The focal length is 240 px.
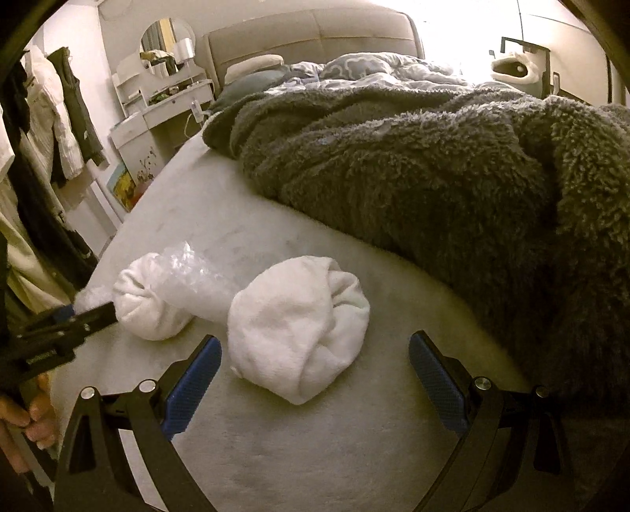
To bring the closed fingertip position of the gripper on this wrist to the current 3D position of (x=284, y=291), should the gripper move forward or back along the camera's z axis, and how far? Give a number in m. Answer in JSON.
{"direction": "back", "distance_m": 0.019}

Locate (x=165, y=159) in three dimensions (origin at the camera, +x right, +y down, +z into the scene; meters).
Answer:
(-1.027, -0.726, 1.311)

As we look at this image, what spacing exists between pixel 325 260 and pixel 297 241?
0.204 ft

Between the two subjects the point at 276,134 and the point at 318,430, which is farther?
the point at 276,134

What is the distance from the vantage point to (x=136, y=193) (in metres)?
1.302

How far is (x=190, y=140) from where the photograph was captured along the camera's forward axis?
0.661m

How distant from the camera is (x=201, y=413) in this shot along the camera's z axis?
10.4cm

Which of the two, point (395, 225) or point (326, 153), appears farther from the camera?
point (326, 153)

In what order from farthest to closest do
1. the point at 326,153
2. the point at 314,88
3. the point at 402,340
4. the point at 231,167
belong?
the point at 314,88, the point at 231,167, the point at 326,153, the point at 402,340

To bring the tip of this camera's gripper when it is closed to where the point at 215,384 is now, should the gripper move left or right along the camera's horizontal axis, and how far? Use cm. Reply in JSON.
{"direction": "left", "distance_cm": 5.7}

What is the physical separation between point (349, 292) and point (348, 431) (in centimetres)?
6.7

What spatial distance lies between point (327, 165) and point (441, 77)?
1.100 meters

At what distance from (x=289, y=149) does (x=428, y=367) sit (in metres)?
0.194

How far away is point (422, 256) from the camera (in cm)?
12.8

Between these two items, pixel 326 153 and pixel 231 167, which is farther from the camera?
pixel 231 167

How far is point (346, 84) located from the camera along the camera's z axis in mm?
748

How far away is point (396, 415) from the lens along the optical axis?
0.089m

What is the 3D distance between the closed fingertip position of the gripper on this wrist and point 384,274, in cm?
5.4

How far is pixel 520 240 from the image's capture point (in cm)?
7.0

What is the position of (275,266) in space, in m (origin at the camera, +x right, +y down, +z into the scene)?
(-0.021, 0.000, 0.127)

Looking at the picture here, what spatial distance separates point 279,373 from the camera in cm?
9.3

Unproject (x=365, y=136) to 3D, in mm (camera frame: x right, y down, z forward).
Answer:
(31, -78, 130)

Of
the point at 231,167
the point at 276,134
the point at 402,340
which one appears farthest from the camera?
the point at 231,167

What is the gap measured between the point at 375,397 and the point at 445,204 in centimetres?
9.5

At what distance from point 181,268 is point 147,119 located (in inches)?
65.41

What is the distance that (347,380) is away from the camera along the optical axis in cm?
10.7

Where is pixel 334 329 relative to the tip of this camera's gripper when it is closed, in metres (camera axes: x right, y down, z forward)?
(0.008, -0.008, -0.026)
